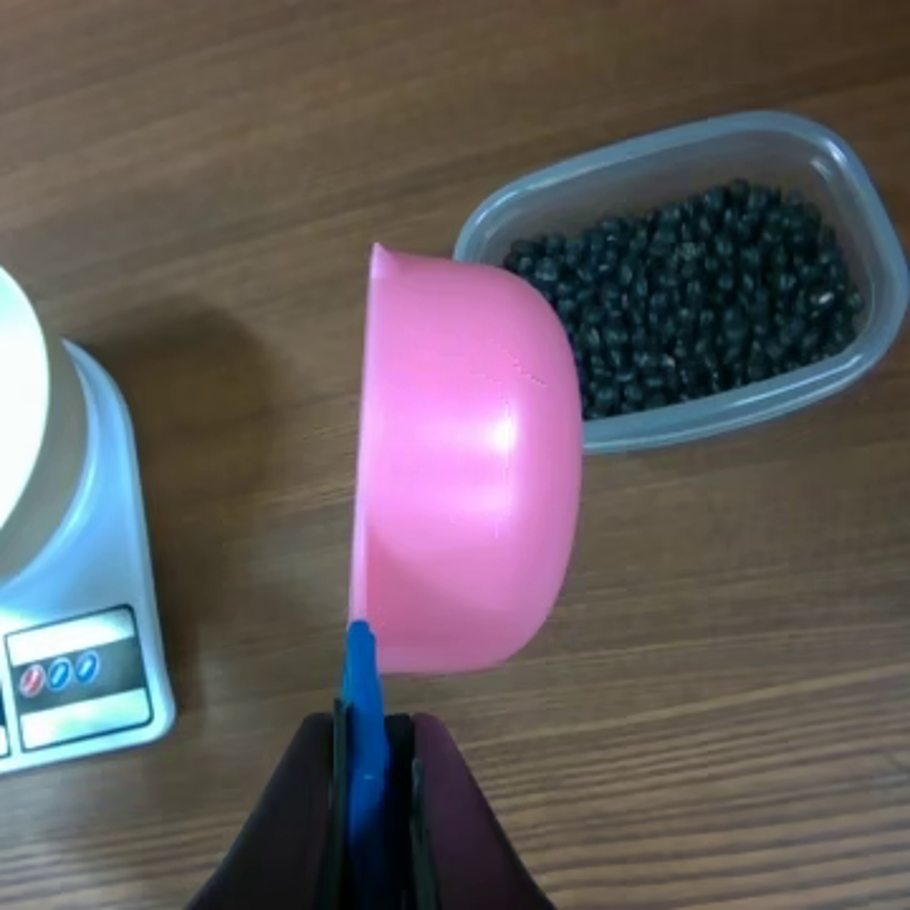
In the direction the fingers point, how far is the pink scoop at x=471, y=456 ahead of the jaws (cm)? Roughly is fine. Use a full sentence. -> The remaining forward travel before the fingers are even with the pink scoop at x=471, y=456 is 3 cm.
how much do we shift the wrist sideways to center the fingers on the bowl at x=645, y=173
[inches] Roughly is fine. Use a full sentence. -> Measured sideways from the fingers, the position of the bowl at x=645, y=173 is 4 in to the right.
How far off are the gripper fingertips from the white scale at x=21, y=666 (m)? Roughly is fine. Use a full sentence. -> Distance from the claw tips to the white scale at x=21, y=666 is estimated at 0.34 m.
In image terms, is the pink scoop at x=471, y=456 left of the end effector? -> No.
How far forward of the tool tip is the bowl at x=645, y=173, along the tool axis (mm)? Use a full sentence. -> To be level with the bowl at x=645, y=173, the gripper must still advance 282 mm.
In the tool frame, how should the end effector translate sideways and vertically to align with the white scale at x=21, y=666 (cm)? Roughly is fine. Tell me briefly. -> You'd move 17 cm to the left and 18 cm down.
